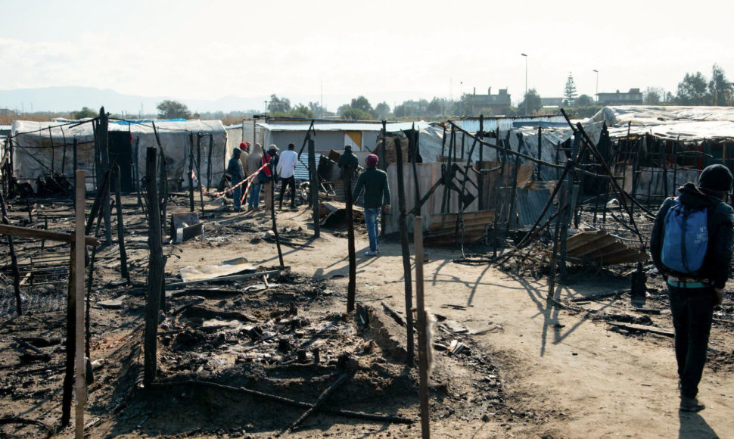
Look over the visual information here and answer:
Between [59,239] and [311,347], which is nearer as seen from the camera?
[59,239]

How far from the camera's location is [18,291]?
23.5 feet

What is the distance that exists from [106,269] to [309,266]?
131 inches

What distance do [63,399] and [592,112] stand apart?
77.3m

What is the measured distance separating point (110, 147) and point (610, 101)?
226 ft

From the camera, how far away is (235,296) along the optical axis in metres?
8.14

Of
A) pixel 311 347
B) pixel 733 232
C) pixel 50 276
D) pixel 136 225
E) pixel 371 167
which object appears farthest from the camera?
pixel 136 225

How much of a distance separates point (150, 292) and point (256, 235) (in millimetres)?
7860

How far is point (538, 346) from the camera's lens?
20.2 ft

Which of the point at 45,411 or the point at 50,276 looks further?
the point at 50,276

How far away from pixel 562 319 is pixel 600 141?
549 inches

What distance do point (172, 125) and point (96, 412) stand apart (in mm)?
21329

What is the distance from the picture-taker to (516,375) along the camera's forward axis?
5.38m

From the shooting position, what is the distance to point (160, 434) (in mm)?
4473

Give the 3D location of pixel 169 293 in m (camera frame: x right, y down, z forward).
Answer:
(-2.72, 1.01, 8.15)

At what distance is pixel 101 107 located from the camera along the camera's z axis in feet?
33.6

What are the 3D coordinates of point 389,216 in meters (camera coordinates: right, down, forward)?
(0.49, -0.07, 12.94)

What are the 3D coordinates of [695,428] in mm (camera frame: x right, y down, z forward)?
(2323, 1482, 4195)

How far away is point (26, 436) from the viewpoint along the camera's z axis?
177 inches

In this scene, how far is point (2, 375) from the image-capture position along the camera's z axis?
5.61 m

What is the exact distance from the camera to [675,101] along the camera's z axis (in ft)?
234

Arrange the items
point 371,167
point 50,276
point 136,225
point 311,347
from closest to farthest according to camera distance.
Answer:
point 311,347
point 50,276
point 371,167
point 136,225

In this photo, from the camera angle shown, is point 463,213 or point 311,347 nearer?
point 311,347
